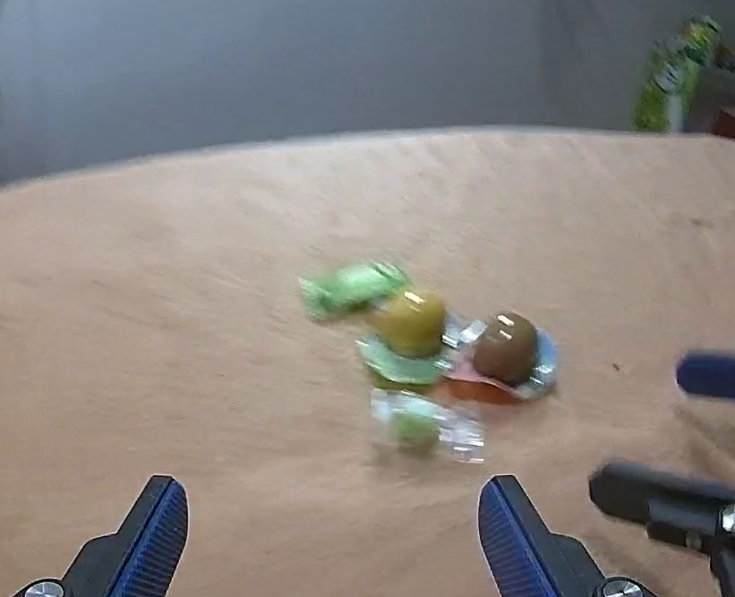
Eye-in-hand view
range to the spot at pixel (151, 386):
7.6 inches
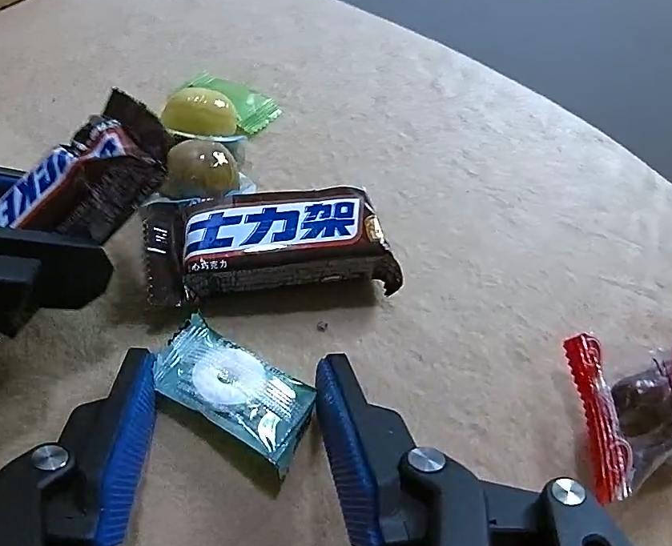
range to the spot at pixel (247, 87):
8.6 inches
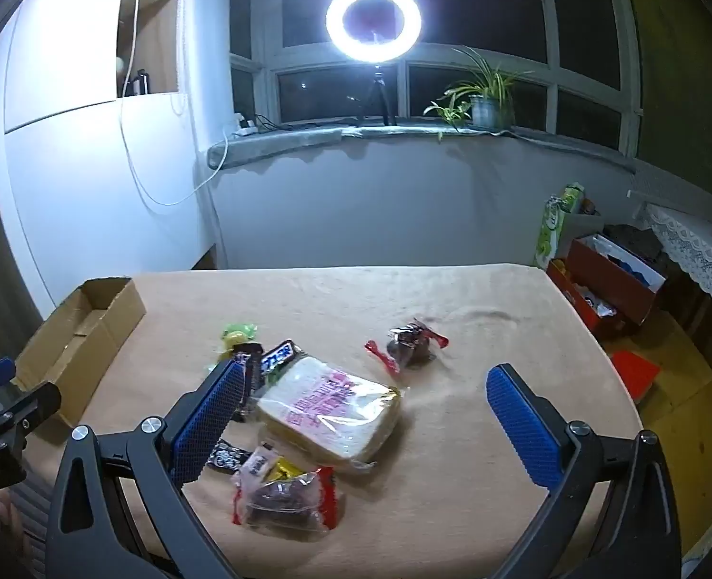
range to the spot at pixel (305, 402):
9.1 inches
